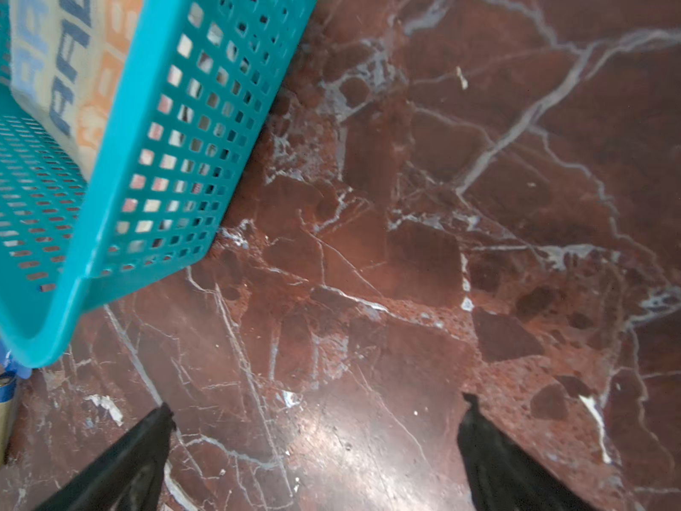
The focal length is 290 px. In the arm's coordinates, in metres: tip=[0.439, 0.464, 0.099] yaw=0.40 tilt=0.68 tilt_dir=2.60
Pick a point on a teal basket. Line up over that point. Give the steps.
Teal basket: at (38, 243)
Spot straight below the gripper: (367, 357)
Error right in the picture ≈ -0.167 m
Error up in the picture ≈ 0.062 m
Picture right, in the arm's axes = (cos(yaw), sin(yaw)) = (cos(0.40), sin(0.40)) = (0.921, 0.389)
Picture up, in the arm's axes = (-sin(yaw), cos(yaw)) = (-0.389, 0.921)
Move = error right · picture right + error up · picture up = -0.167 · (0.921, 0.389) + 0.062 · (-0.389, 0.921) = (-0.178, -0.008) m
New position = tip + move = (0.439, 0.464) + (-0.178, -0.008) = (0.261, 0.456) m
Distance to move = √((-0.178)² + (-0.008)²) = 0.178 m
Already lined up (within 0.02 m)? 0.178 ≥ 0.02, so no
